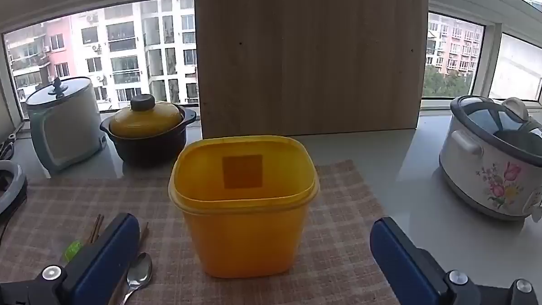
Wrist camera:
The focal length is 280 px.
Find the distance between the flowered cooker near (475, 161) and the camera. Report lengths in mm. The flowered cooker near (475, 161) sits about 349 mm away.
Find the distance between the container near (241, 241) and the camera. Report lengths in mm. The container near (241, 241) sits about 262 mm away.
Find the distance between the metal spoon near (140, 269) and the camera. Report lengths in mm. The metal spoon near (140, 269) sits about 309 mm away.
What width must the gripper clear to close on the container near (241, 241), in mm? Roughly 114 mm.
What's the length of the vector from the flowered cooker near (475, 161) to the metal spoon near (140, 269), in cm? The distance is about 52.9 cm.
